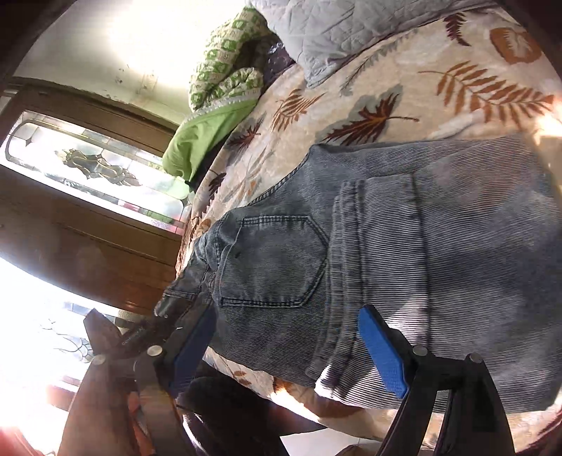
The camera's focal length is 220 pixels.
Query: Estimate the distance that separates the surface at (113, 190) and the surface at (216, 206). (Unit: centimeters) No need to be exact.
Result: Approximately 73 centimeters.
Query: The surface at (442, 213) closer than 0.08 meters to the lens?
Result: no
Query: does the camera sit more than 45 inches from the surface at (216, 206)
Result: no
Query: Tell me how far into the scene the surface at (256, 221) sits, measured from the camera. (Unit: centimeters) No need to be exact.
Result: 27 centimeters or so.
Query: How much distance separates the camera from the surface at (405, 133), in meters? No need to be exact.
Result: I'd say 0.18 meters.
